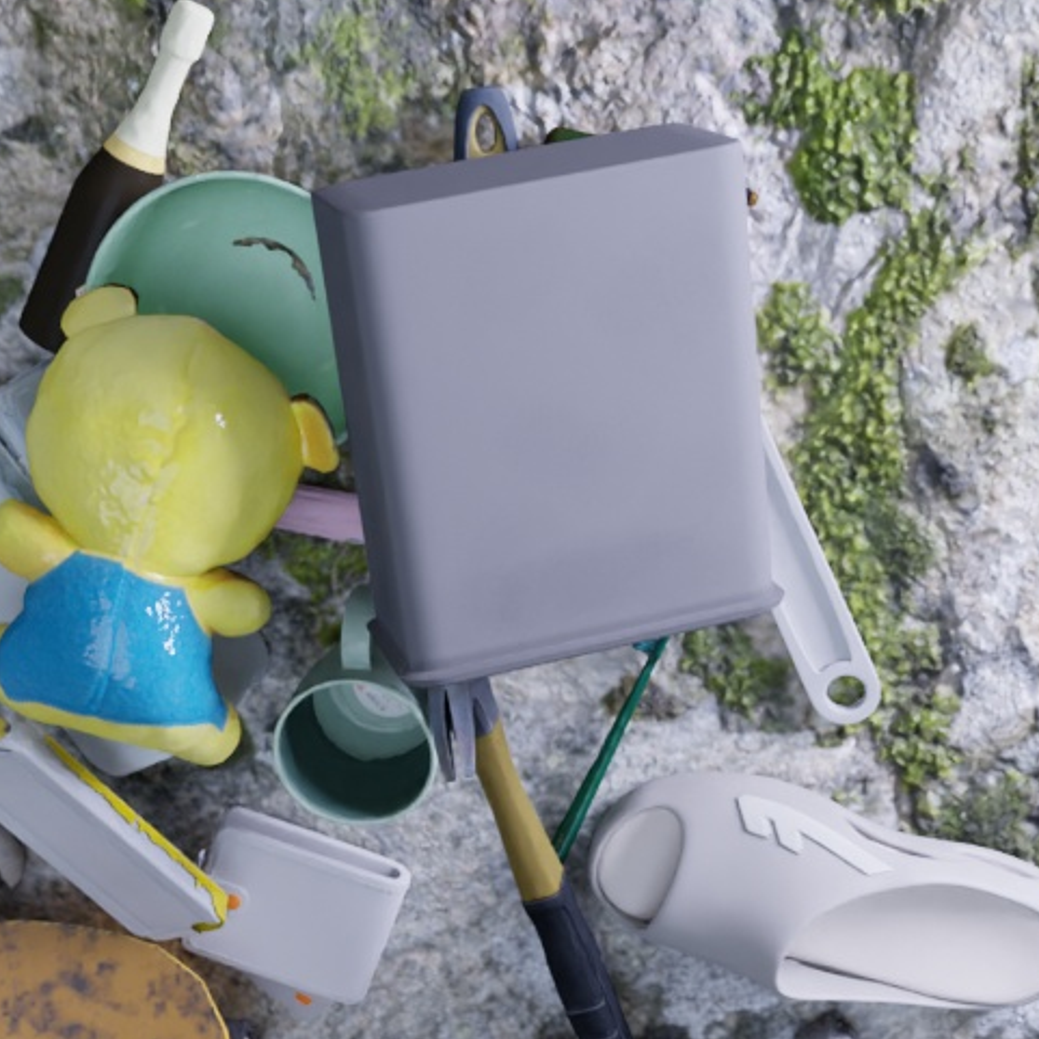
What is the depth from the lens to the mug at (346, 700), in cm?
103.9
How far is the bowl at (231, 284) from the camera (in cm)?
98.5
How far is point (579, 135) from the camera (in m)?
0.943
